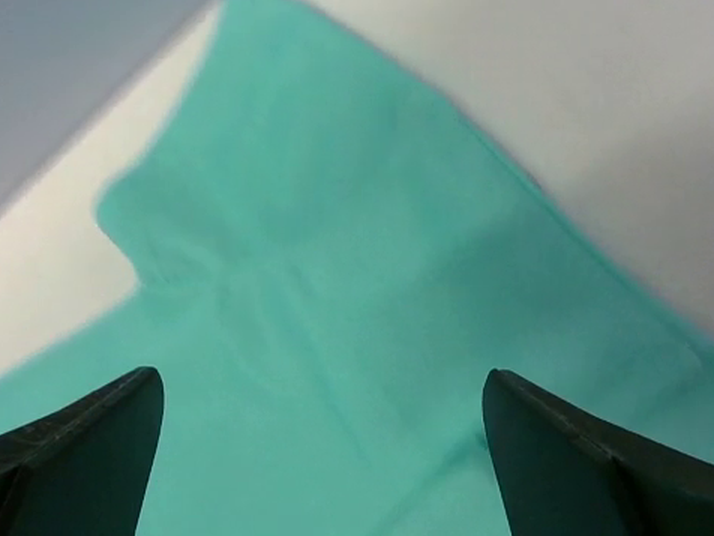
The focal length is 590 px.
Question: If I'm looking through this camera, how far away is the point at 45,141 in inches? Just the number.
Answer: 12.9

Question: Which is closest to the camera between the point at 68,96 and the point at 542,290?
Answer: point at 542,290

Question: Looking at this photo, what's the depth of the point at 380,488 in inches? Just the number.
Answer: 10.7

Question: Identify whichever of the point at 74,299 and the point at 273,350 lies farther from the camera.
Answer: point at 74,299

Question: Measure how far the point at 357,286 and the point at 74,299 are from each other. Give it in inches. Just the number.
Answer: 7.2

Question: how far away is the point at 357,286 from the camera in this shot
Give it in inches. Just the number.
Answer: 11.0

